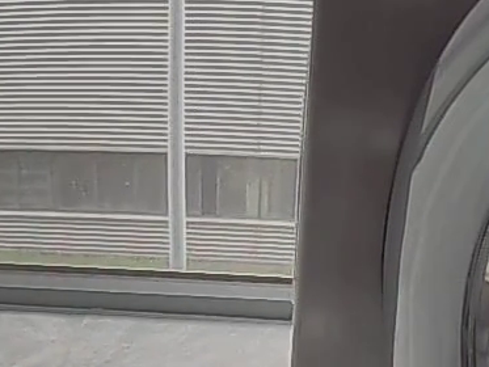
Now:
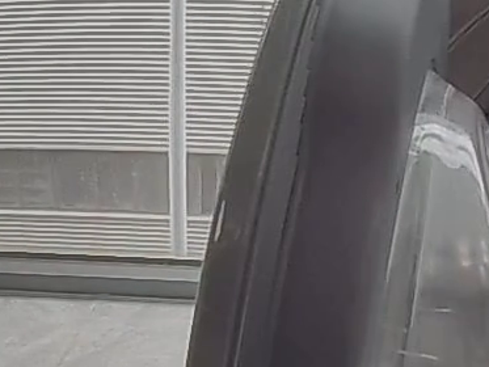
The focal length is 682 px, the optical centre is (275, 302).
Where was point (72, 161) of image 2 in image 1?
[67, 171]
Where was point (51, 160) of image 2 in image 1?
[45, 170]
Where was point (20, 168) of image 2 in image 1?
[12, 178]
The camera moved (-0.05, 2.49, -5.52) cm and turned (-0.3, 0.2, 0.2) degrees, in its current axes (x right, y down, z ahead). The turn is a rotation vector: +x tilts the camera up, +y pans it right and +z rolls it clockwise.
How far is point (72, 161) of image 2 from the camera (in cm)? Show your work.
In image 1: (67, 171)
Lens distortion: too large to triangulate
Estimated depth: about 136.1 cm
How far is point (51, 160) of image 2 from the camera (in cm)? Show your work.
In image 1: (45, 170)
Lens distortion: too large to triangulate
Estimated depth: about 136.3 cm
